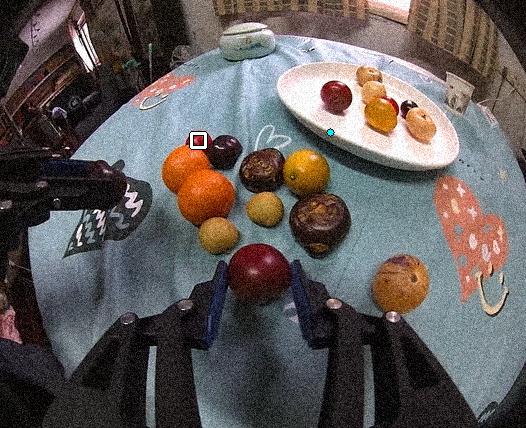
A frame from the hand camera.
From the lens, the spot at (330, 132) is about 15.4 centimetres away.
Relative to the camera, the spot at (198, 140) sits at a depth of 18.9 centimetres.
